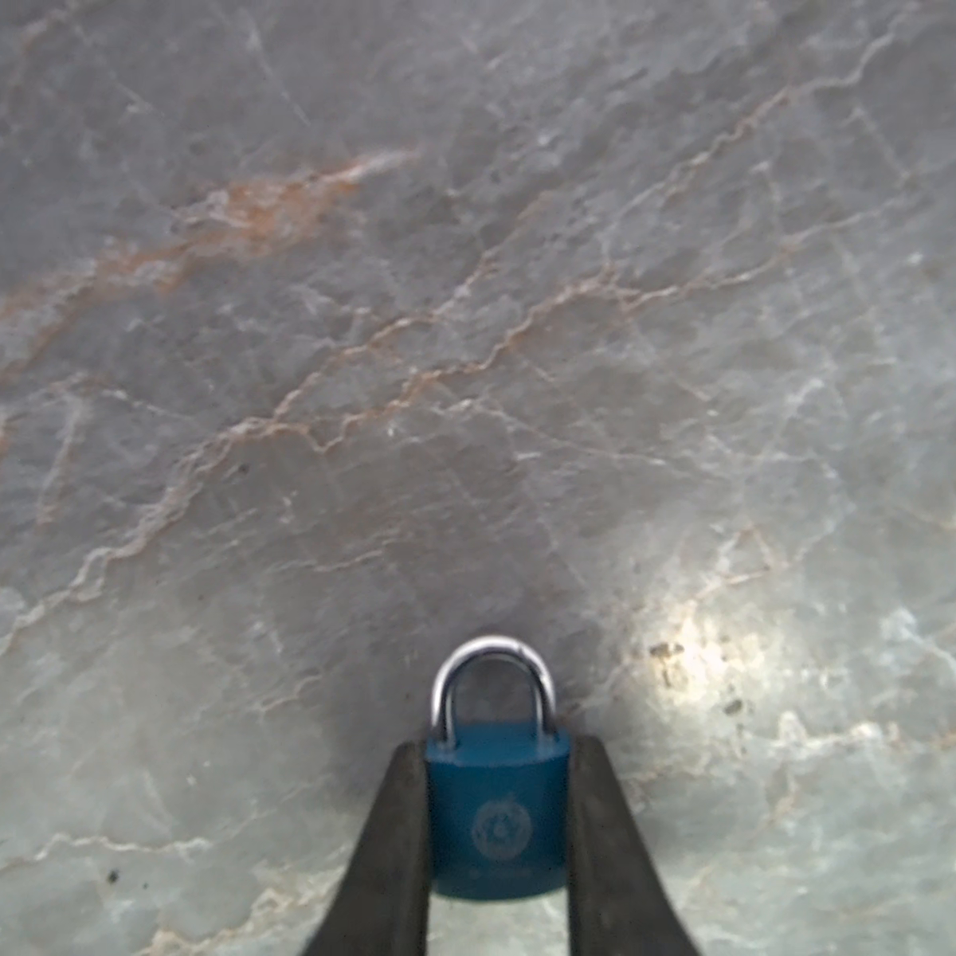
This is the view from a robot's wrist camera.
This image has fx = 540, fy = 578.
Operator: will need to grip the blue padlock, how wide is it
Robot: 0.022 m.
